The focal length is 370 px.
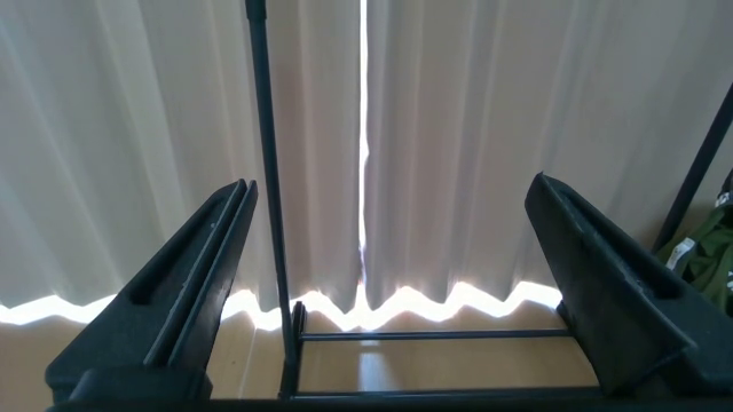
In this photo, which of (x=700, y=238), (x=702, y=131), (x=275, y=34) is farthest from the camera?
(x=702, y=131)

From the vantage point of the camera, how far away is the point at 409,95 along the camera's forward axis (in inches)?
30.38

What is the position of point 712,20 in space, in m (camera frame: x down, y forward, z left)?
(-0.350, 0.713, -0.665)

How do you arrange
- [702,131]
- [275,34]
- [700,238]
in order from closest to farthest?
[700,238], [275,34], [702,131]

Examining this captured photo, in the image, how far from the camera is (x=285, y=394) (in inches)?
31.87

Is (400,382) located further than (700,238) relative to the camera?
Yes

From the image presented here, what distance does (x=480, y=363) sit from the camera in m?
0.904

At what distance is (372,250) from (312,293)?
0.246 metres

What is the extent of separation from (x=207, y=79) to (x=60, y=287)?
738mm

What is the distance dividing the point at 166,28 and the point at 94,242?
566 millimetres

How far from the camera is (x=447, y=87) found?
758 mm

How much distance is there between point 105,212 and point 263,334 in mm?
478

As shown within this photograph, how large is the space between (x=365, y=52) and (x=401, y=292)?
2.078 ft

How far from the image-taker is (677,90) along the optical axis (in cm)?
77.6

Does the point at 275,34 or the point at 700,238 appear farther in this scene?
the point at 275,34

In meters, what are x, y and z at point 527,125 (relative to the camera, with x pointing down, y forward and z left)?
(-0.169, 0.800, -0.350)

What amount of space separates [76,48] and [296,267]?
0.653 meters

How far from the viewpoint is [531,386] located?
33.59 inches

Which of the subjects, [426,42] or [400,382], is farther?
[400,382]

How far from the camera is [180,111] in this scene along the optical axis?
0.741 metres

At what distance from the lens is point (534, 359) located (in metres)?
0.909

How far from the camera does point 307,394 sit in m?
0.838

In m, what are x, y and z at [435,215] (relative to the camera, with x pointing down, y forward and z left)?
(0.028, 0.908, -0.174)
